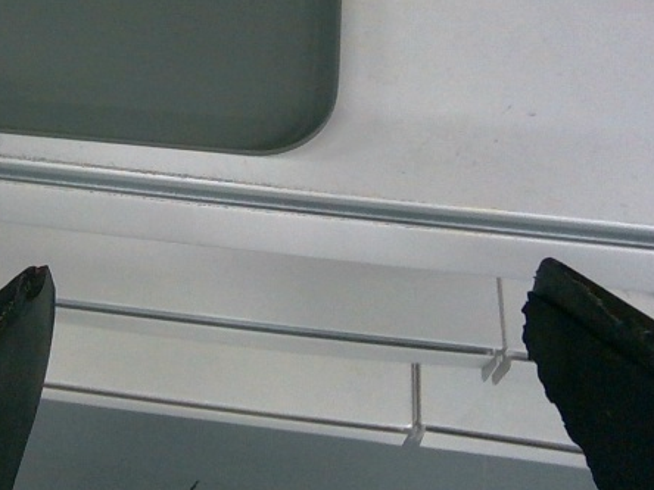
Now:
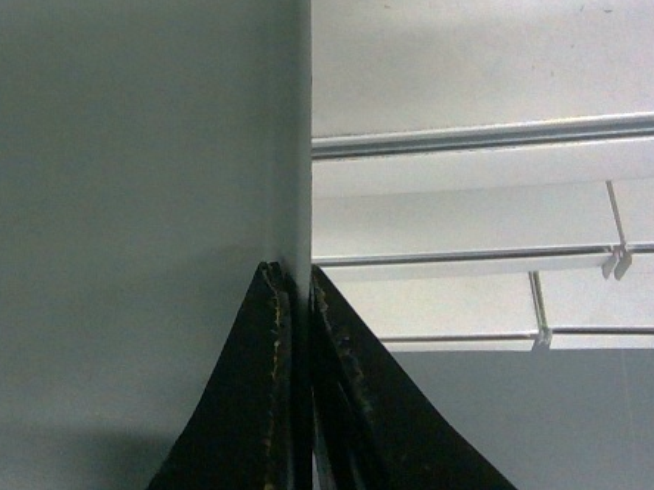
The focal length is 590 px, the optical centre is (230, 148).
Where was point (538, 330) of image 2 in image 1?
[412, 425]
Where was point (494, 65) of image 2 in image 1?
[421, 143]
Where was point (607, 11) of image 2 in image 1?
[531, 113]
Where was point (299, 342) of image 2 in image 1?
on the gripper
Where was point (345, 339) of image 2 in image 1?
on the gripper
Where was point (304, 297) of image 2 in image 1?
on the gripper
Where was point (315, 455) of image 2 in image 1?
on the gripper
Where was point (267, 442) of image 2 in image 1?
on the gripper
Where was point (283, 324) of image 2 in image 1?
on the gripper
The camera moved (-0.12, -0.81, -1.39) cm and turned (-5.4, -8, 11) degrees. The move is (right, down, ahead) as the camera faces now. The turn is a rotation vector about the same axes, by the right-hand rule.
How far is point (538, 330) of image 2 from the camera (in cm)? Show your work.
Match in image 1: (412, 425)
Lens distortion: small
Corrected for the turn = (412, 425) rotated by (5.4, 8, -11) degrees = (544, 326)
Disparity in x = 544 - 538 = 6 px, too small to triangulate
Depth by eye: about 72.1 cm
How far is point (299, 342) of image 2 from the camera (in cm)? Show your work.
Match in image 1: it moves with the camera, so can't triangulate
Depth by eye: about 8.8 cm
